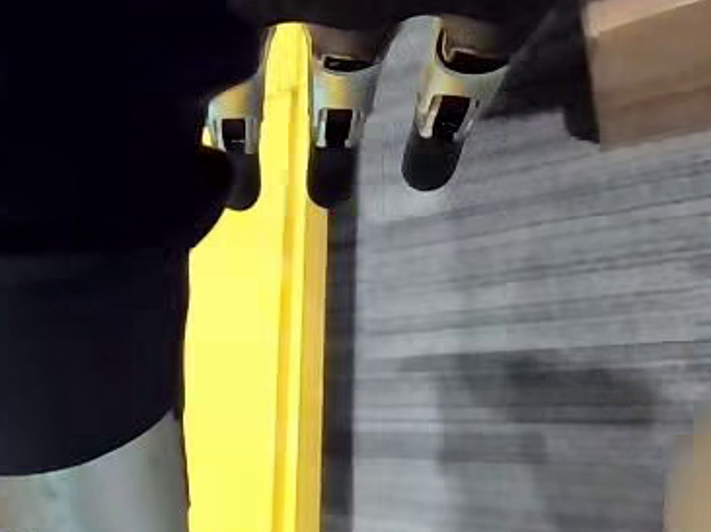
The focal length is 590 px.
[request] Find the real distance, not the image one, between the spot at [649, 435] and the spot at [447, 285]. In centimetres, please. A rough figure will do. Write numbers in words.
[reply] twenty-three centimetres
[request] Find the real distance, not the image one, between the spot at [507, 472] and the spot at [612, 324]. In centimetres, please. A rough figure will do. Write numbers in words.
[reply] seventeen centimetres
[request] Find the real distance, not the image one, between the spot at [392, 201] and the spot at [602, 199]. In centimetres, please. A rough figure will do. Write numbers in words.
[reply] twenty-one centimetres
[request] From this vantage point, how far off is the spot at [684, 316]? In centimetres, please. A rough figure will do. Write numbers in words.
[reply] fifty-eight centimetres
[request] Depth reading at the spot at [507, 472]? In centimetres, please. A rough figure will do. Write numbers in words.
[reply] fifty-eight centimetres
